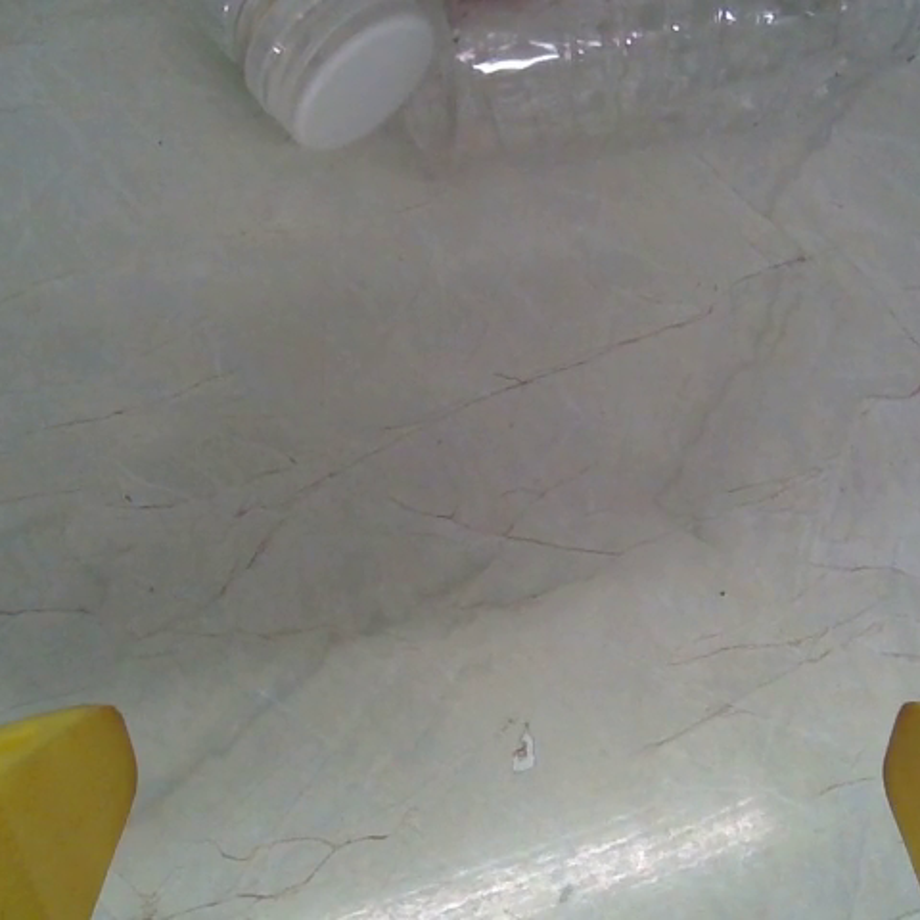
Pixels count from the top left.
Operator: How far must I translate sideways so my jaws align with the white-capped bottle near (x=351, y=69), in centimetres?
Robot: It comes to 3.1 cm to the left.
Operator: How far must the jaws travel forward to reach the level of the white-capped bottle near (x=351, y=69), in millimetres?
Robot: 104 mm ahead.
